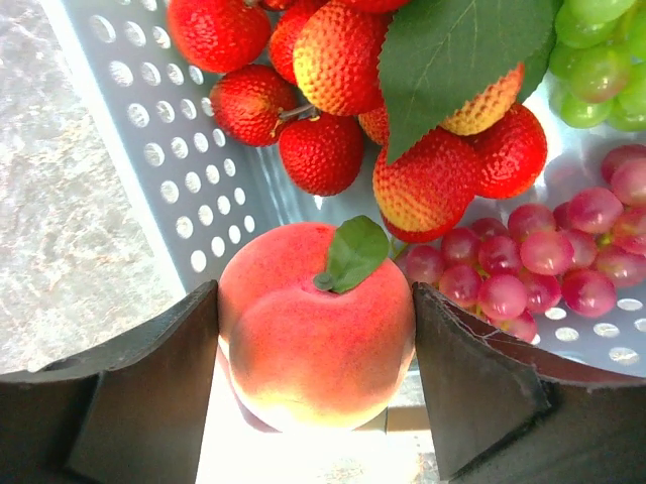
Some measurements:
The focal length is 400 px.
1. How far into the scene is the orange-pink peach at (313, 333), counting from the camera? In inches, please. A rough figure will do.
around 5in
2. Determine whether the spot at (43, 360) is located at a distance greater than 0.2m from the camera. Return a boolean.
true
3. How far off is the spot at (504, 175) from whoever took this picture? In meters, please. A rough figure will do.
around 0.15m
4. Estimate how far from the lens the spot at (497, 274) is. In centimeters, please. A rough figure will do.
around 16cm
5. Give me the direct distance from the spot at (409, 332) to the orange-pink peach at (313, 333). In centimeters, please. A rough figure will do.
around 3cm
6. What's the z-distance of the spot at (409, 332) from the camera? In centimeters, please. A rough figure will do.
around 13cm
